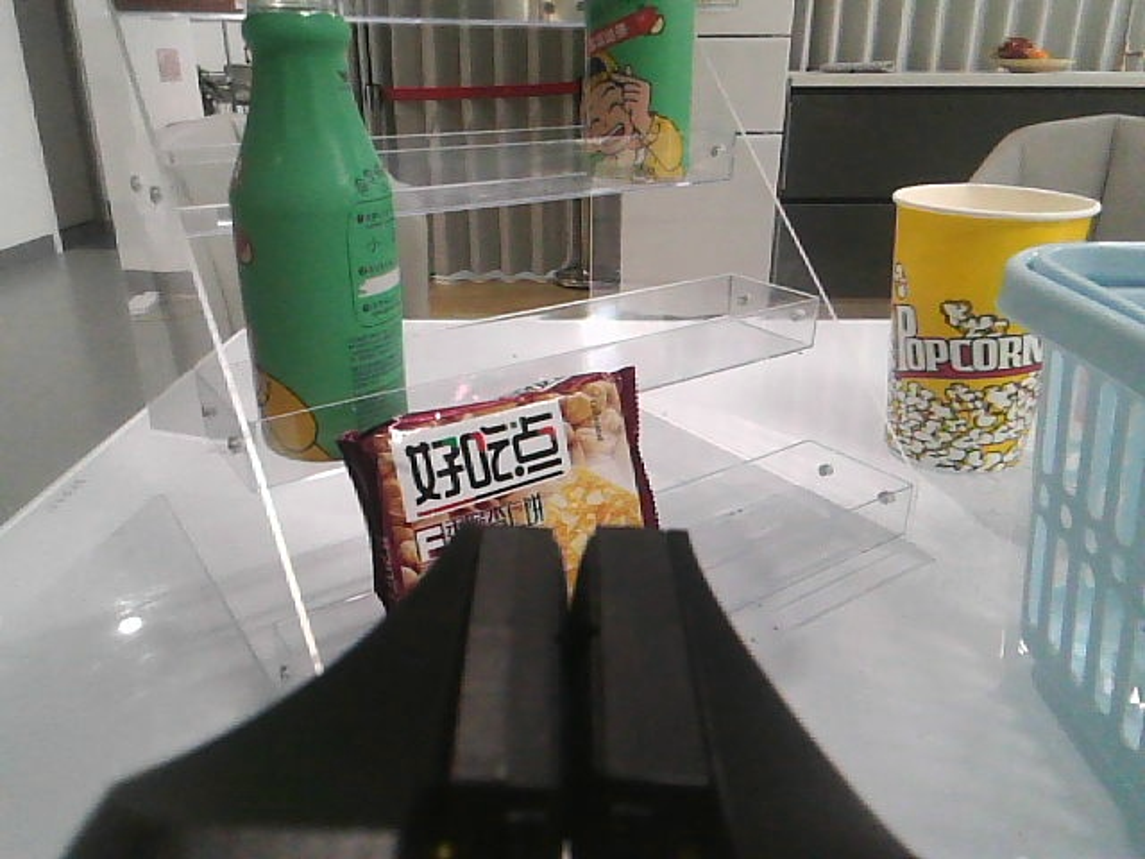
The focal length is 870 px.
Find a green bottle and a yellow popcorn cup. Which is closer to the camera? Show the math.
Green bottle: at (317, 233), depth: about 34.5 cm
Yellow popcorn cup: at (975, 323), depth: about 54.6 cm
Comparison: 34.5 < 54.6
Closer: green bottle
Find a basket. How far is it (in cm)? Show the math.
Position in the image: (1083, 466)
Endpoints: (1071, 244), (1071, 736)
Apparent size = 736 - 244 = 492 px
Actual size: about 20.3 cm
Distance from the camera = focal length * actual size / apparent size = 870 * 20.3 / 492 = 35.9 cm
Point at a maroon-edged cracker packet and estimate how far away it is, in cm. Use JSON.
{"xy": [512, 485], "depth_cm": 36.9}
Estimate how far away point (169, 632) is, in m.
0.43
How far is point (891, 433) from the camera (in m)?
0.62
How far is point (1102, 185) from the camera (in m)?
1.61
